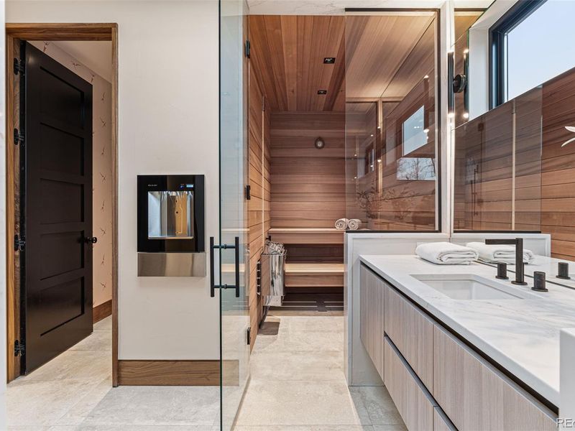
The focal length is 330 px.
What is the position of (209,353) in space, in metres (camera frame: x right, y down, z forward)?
(-0.53, 0.95, 2.32)

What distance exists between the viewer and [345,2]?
7.42ft

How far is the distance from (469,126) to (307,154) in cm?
284

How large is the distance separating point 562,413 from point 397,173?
6.55 feet

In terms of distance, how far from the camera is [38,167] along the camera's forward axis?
8.24ft

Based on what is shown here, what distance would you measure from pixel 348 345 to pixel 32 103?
9.26ft

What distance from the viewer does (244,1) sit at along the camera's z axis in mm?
2133

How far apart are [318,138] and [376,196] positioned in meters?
2.47

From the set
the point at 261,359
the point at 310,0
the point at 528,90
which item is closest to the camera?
the point at 528,90

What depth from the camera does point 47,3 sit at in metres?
2.31

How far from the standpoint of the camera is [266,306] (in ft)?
12.5

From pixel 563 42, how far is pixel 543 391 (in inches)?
50.6

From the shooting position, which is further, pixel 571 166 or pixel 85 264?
pixel 85 264

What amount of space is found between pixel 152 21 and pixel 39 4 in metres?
0.76

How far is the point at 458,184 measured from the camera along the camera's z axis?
6.96 feet

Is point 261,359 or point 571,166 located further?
point 261,359

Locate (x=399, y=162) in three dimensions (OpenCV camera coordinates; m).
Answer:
(0.82, -0.38, 2.41)

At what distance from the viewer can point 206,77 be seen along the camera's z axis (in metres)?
2.32

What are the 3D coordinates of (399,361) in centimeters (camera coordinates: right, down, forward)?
(48, 63, 143)

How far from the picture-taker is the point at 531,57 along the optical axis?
55.1 inches

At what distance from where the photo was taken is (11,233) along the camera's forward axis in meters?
2.37

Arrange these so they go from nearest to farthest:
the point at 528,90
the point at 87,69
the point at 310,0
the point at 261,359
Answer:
the point at 528,90 < the point at 310,0 < the point at 261,359 < the point at 87,69

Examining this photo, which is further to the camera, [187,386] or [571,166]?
[187,386]
